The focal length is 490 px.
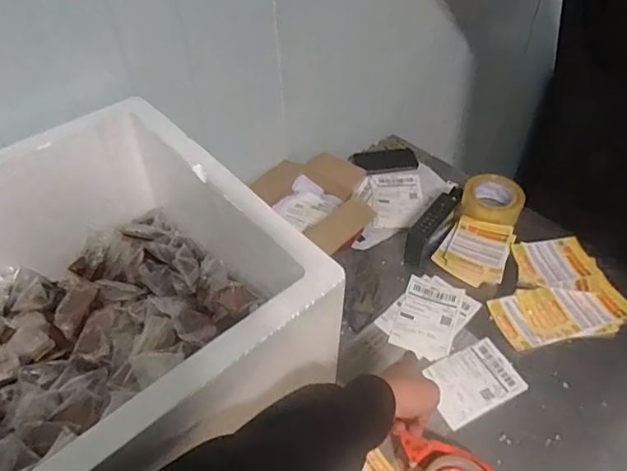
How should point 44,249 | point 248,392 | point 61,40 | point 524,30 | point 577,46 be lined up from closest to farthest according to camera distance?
point 248,392 → point 61,40 → point 44,249 → point 577,46 → point 524,30

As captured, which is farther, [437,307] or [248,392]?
[437,307]

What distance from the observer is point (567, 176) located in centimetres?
89.6

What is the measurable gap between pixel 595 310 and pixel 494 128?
2.899 feet

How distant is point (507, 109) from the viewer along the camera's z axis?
1554mm

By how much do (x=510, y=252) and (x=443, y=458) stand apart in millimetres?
441

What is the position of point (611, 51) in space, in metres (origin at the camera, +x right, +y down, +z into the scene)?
(0.492, -0.303, 0.808)

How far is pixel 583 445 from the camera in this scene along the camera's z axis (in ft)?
2.318

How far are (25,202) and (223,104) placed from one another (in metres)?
0.353

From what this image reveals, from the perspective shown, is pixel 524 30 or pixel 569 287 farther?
pixel 524 30

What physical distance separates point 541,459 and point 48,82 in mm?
866

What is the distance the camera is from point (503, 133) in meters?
1.582

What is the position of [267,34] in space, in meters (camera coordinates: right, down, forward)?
(-0.079, -0.346, 0.844)

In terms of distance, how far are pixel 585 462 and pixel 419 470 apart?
0.809ft

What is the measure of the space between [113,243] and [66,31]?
1.009 ft

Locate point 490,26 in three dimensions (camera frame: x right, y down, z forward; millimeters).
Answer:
(536, -630, 1482)

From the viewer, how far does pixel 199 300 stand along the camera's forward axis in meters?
0.677

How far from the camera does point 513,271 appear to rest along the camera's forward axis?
0.914m

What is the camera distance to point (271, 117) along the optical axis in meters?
0.944

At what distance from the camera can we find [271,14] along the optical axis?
83.1 cm

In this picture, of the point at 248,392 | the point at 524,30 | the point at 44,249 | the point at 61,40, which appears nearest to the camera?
the point at 248,392

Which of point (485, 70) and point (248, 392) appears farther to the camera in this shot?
point (485, 70)

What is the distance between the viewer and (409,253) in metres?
0.923
